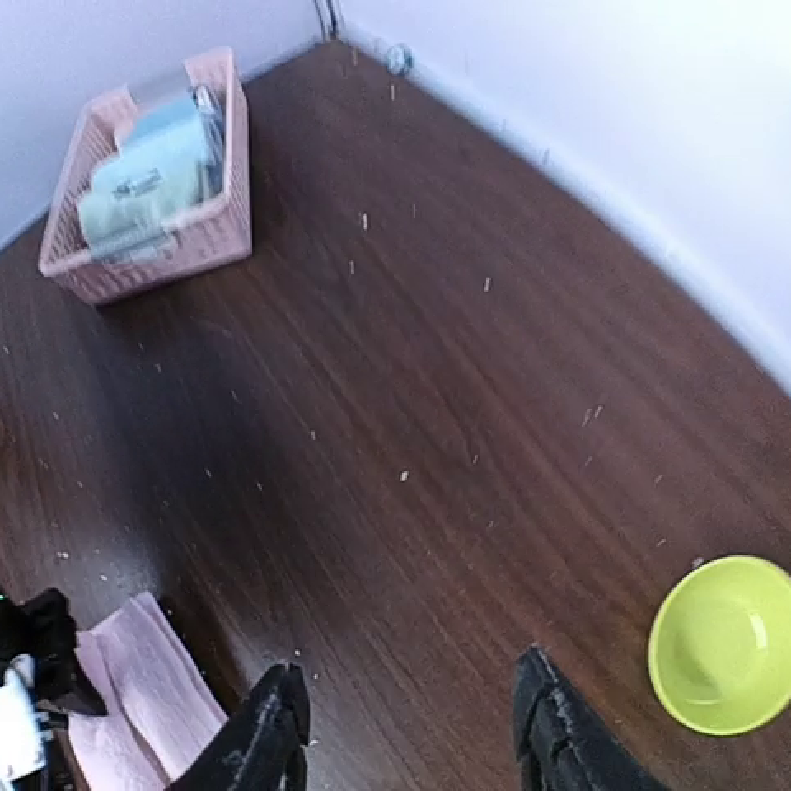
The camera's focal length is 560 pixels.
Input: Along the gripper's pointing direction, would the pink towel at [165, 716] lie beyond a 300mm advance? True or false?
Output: False
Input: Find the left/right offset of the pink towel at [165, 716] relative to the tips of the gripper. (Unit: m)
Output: Should be 0.184m left.
